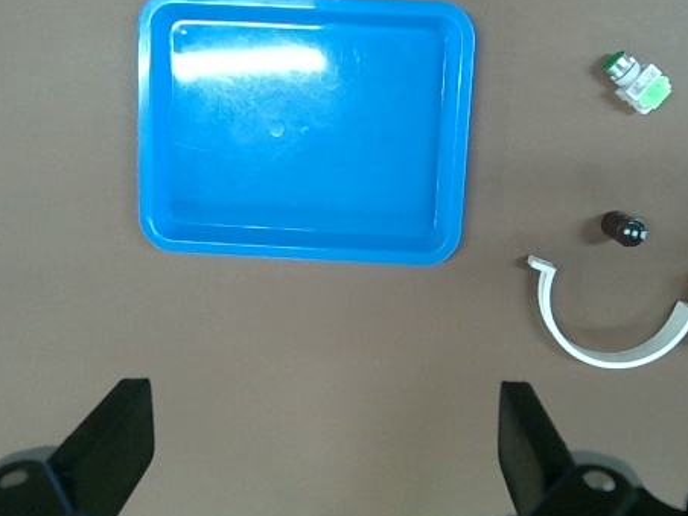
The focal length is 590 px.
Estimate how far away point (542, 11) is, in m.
0.599
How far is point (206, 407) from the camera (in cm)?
67.3
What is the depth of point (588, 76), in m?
0.608
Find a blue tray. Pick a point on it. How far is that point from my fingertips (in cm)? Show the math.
Where the fingertips would meet: pixel (325, 415), depth: about 16.4 cm
Blue tray: pixel (303, 134), depth: about 62.3 cm
Forward = object depth - fingertip depth = 62.3 - 16.4 = 45.9 cm
Right of the fingertips: about -5.2 cm
Down from the fingertips: about -12.3 cm
Straight-line distance = sqrt(forward^2 + right^2 + down^2) = sqrt(45.9^2 + (-5.2)^2 + (-12.3)^2) = 47.8 cm
